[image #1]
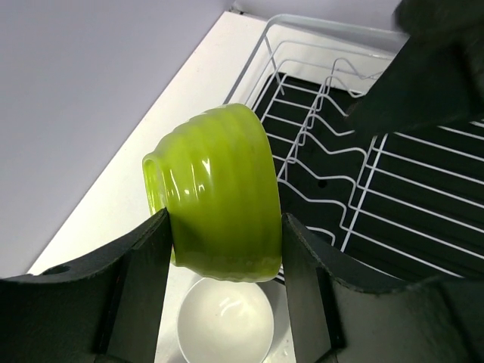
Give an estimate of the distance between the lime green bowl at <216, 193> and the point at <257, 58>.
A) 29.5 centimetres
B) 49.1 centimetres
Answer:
B
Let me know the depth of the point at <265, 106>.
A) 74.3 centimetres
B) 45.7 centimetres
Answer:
B
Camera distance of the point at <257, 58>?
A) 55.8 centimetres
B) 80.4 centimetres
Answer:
A
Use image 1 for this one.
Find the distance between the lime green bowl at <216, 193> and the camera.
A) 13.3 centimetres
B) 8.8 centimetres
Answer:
A
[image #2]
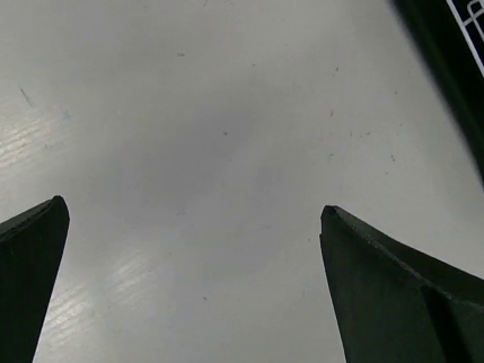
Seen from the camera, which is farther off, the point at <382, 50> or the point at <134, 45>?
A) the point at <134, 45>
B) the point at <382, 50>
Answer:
B
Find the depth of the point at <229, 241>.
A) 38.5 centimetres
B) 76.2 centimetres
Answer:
A
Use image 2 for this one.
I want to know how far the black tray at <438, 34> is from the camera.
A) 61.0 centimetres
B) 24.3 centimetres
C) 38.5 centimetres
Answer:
C
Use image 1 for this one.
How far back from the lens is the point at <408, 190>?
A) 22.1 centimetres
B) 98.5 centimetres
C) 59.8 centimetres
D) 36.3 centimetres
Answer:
D
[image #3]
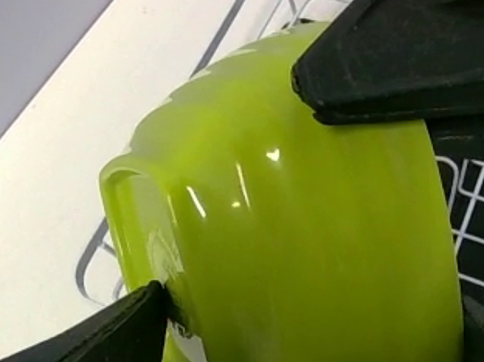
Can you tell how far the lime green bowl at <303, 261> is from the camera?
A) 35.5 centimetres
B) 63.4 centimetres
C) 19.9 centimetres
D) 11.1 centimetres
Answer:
D
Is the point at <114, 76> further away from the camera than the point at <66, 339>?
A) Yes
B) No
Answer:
A
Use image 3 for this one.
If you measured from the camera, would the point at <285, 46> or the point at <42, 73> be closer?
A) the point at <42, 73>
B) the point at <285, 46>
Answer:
B
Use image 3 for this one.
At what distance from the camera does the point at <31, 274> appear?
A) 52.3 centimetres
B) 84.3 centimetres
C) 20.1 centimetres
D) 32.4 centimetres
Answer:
A
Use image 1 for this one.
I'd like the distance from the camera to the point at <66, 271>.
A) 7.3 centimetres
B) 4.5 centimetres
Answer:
A
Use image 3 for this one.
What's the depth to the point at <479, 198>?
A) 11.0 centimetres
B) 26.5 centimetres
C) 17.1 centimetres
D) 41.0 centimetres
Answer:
D
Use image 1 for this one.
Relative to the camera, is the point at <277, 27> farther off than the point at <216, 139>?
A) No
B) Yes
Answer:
B
